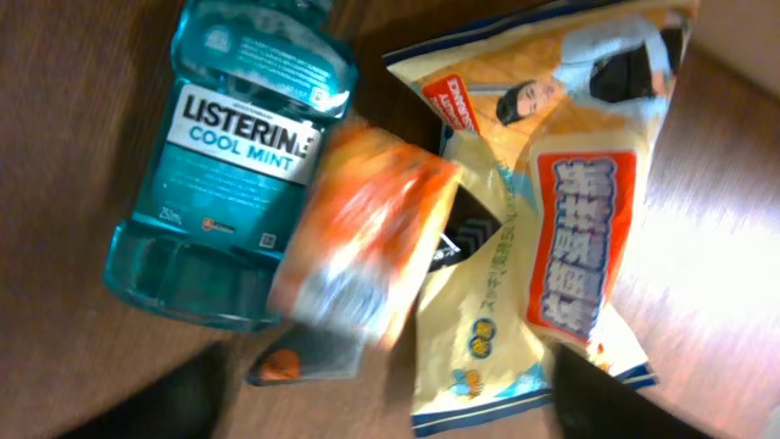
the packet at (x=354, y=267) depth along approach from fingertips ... 0.066 m.
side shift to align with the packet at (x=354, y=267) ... Left by 0.013 m.
